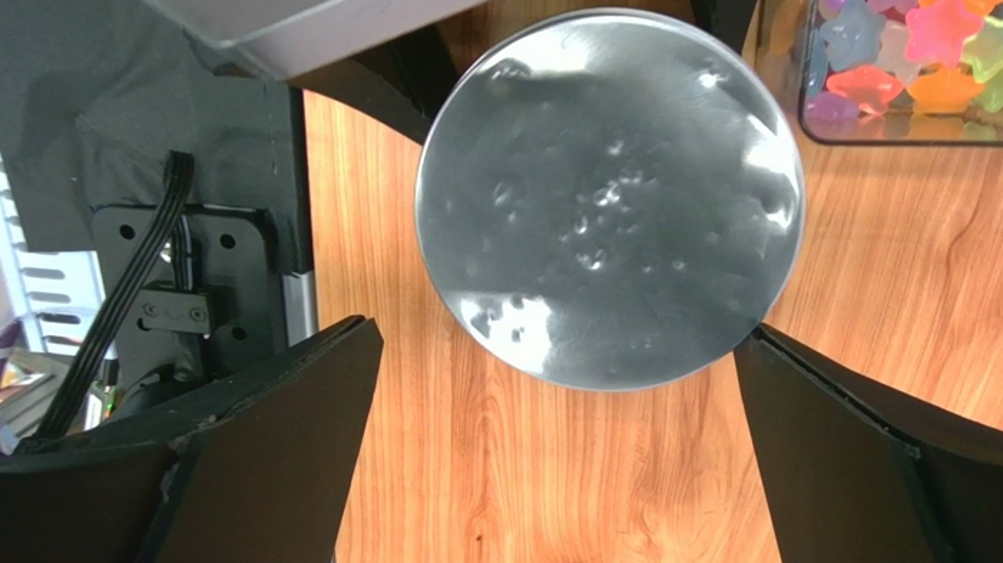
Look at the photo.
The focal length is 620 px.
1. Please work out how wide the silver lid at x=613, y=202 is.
approximately 8.2 centimeters
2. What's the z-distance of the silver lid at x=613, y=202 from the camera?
approximately 13.2 centimeters
